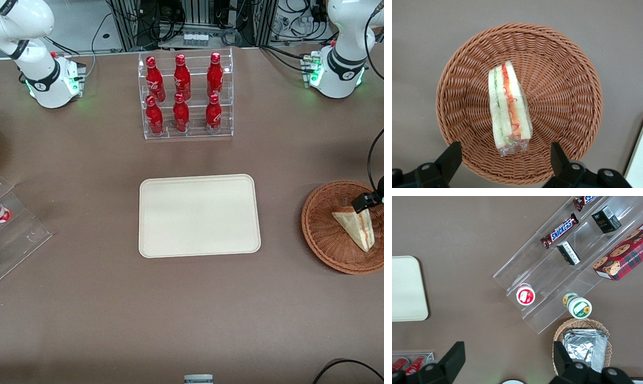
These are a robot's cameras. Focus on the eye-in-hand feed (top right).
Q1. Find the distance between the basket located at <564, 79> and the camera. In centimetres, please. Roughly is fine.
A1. The camera is 30 cm from the basket located at <564, 79>.

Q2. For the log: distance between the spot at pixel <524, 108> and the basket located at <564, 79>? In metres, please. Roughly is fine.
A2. Roughly 0.13 m.

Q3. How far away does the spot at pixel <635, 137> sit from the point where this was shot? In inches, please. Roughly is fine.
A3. Close to 13 in.

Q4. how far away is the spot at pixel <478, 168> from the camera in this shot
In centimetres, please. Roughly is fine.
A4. Close to 29 cm.

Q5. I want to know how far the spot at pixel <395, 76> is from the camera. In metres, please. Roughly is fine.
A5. The depth is 0.31 m.

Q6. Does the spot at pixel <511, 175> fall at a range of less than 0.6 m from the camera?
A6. Yes

